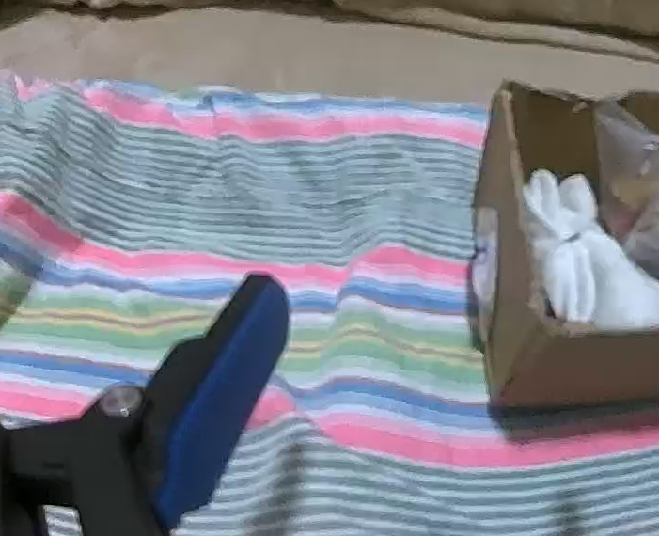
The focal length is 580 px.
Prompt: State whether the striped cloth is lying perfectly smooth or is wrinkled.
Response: Wrinkled

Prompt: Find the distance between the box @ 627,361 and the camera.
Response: 167 millimeters

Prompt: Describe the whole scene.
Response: A multicoloured striped cloth is spread over a surface, with beige fabric visible behind it. A brown box on the right holds a white cloth-like item and something in clear plastic. A black and blue gripper finger reaches in from the lower left.

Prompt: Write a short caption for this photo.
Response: Gripper and cardboard box on striped cloth

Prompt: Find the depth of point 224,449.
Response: 98 millimeters

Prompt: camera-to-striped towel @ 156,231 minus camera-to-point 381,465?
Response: 97 millimeters

